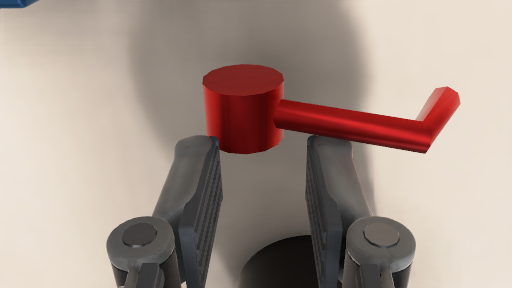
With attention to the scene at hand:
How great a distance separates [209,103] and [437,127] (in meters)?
0.067

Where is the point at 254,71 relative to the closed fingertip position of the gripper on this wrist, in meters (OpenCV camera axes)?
(-0.002, -0.039, 0.012)

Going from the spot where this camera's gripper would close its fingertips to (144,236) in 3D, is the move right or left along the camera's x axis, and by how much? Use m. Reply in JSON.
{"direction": "left", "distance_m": 0.027}

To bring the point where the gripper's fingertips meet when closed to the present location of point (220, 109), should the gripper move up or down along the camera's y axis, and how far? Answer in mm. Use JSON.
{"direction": "up", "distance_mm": 25}

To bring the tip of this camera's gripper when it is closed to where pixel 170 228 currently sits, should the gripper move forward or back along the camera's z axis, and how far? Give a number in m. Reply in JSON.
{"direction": "back", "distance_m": 0.032}

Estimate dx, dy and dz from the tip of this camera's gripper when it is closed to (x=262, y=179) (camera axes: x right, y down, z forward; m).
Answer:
(0.001, 0.002, 0.088)

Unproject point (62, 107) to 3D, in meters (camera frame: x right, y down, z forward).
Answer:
(-0.089, -0.017, 0.208)

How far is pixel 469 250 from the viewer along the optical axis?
24.0cm

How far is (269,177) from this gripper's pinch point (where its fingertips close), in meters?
0.087

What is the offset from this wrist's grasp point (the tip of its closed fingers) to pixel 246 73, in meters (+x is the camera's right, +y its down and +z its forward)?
(-0.005, -0.038, 0.011)

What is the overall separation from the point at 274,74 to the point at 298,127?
2.0 centimetres

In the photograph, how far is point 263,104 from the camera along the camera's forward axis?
13.5 centimetres

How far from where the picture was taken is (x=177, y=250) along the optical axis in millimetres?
116

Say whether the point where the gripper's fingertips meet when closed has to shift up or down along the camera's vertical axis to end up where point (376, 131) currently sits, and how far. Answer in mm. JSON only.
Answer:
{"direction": "up", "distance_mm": 19}

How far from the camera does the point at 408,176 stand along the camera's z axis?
21.8 centimetres

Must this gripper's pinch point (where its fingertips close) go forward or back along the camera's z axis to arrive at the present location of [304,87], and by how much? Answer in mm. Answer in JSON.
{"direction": "forward", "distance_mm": 62}

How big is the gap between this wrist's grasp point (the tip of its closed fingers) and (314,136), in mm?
24

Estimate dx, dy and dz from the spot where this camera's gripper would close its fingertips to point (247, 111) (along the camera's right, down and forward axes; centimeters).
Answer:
(-0.5, -2.5, -0.1)

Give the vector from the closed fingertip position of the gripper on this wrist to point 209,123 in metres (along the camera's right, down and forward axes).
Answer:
(-0.017, -0.022, 0.008)
